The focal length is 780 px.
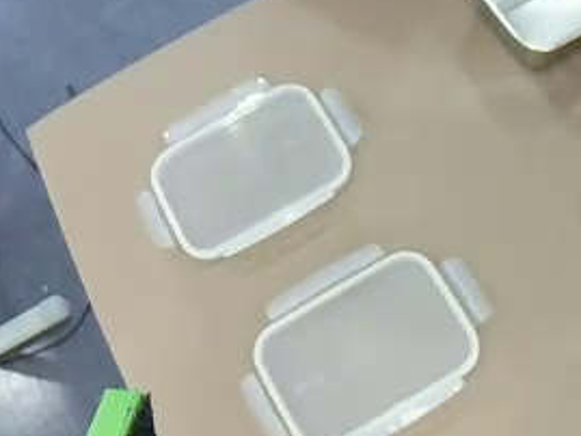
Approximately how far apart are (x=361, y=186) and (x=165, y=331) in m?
0.23

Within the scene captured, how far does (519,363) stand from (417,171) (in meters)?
0.21

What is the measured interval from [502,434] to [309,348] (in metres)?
0.19

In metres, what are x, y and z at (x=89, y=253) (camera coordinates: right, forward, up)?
(-0.206, 0.786, -0.037)

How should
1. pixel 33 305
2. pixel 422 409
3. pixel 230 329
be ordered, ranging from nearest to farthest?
pixel 422 409 → pixel 230 329 → pixel 33 305

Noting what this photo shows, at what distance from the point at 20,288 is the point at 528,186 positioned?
137.9cm

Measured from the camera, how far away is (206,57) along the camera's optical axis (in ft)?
2.73

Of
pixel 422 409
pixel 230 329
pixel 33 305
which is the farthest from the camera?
pixel 33 305

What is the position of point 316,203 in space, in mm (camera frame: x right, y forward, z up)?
(24, 743, 13)

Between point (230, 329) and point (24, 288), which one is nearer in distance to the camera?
point (230, 329)

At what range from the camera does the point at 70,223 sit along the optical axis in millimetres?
803

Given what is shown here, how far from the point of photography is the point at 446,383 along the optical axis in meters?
0.67

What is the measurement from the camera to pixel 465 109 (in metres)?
0.76

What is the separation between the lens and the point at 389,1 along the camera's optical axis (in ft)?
2.66

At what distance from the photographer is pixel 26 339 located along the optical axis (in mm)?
1674

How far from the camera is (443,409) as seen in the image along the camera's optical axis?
0.67 meters

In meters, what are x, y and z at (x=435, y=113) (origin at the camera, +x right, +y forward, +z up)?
(0.142, 0.761, 0.104)

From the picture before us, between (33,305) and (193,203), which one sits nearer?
(193,203)

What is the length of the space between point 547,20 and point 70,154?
1.735ft

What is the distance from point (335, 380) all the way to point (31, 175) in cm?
136.7

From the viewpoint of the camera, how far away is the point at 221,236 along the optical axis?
0.76m

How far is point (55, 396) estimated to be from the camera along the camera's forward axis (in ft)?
5.51

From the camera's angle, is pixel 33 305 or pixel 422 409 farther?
pixel 33 305
